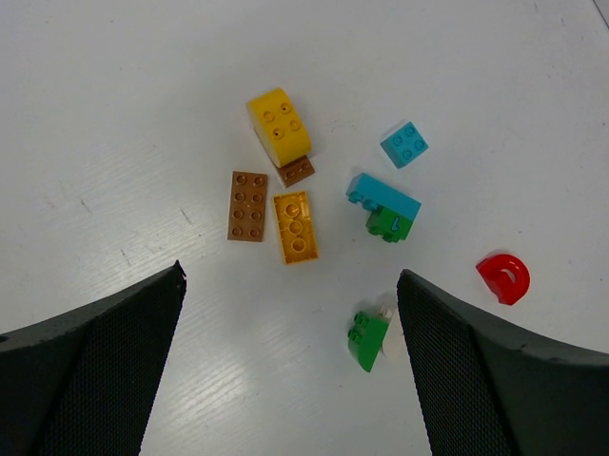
(1) The small teal brick at (404, 144) doesn't move. Which way, right or left, does the yellow brick at (282, 133) need to travel in the image to reach it?
Solution: right
(2) is a 0.058 m opening between the fingers too small for the small teal brick at (404, 144)? True or false?
Solution: False
